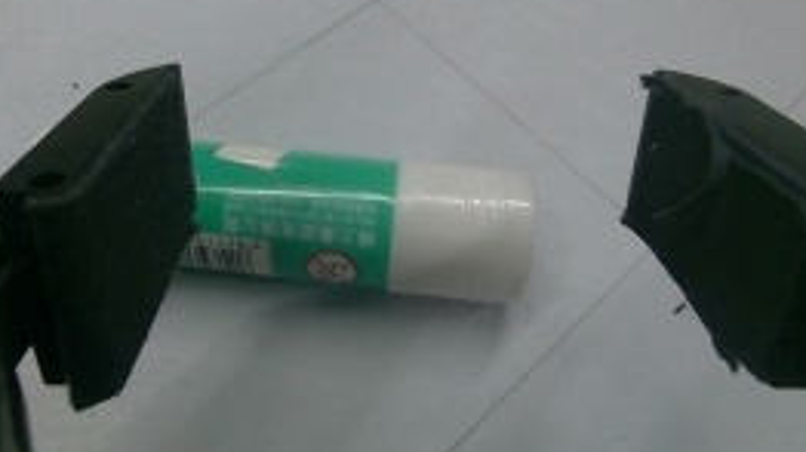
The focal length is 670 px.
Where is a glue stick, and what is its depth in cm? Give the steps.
Pixel: (361, 222)
Edges: (354, 284), (367, 159)
Size in pixels = sqrt((367 - 354)^2 + (284 - 159)^2) = 126 px
Actual size: about 2.4 cm
Distance from the camera = focal length * actual size / size in pixels = 670 * 2.4 / 126 = 12.8 cm
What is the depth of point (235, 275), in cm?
14.1
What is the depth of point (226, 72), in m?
0.166
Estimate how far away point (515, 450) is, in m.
0.126
